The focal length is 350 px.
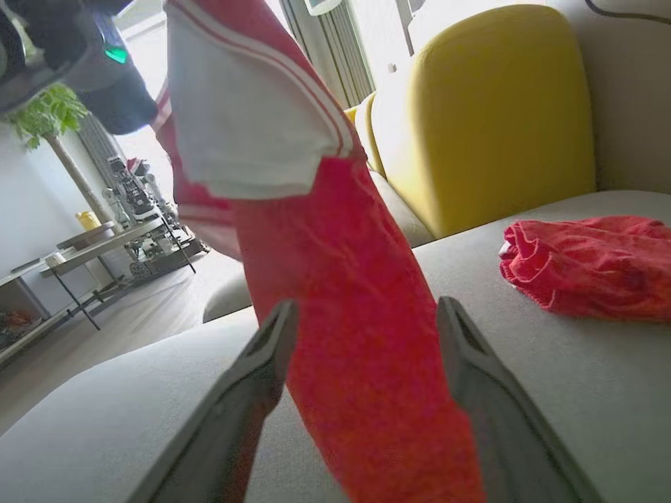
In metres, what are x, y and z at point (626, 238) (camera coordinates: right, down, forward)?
(0.252, -0.012, 0.280)

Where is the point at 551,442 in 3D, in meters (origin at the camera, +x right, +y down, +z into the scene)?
(0.038, 0.034, 0.056)

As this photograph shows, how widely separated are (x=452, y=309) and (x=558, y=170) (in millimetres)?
676

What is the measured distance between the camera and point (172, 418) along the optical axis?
358 millimetres

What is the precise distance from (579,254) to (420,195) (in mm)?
552

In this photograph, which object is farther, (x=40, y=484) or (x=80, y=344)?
(x=80, y=344)

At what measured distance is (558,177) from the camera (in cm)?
63.1

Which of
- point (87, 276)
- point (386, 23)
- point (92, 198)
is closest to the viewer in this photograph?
point (386, 23)

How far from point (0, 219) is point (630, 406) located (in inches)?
147.23

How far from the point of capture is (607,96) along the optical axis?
553 mm

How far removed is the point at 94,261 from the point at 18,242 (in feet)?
1.74

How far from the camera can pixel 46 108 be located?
3.06 m

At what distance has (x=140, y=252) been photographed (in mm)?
3237

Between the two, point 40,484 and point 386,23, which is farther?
point 386,23

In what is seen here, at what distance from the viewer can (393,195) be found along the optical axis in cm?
109.8

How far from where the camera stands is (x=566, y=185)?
63.5cm

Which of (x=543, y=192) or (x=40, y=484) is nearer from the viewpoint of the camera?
(x=40, y=484)

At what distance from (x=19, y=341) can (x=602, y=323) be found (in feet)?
9.61

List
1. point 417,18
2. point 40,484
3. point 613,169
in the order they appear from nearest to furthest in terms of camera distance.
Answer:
point 40,484, point 613,169, point 417,18

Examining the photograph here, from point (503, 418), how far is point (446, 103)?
65.3 centimetres

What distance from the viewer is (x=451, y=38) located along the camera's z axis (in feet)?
1.97

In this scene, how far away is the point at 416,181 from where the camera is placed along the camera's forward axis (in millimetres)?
791

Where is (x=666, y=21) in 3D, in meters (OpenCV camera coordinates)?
(0.428, -0.302, 0.419)
